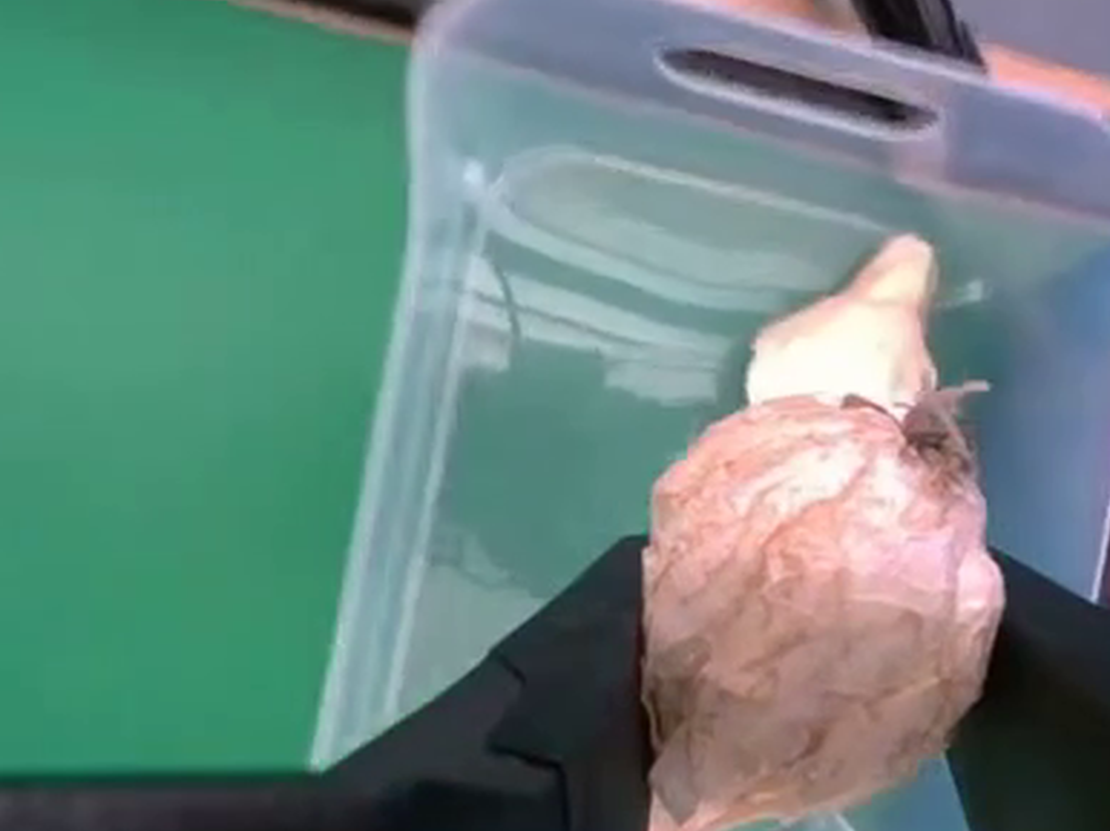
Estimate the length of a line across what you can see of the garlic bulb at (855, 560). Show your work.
Actual size ≈ 3.1 cm
Edges: (645, 560), (990, 560)
Size in the image = 990 - 645 = 345 px
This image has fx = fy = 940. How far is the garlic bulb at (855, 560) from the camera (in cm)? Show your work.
Distance = focal length * actual size / size in the image = 940 * 3.1 / 345 = 8.4 cm
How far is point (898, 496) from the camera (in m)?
0.084
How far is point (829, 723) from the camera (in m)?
0.082
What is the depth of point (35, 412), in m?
0.218
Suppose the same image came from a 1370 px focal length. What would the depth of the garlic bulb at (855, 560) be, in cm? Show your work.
Distance = focal length * actual size / size in the image = 1370 * 3.1 / 345 = 12.3 cm
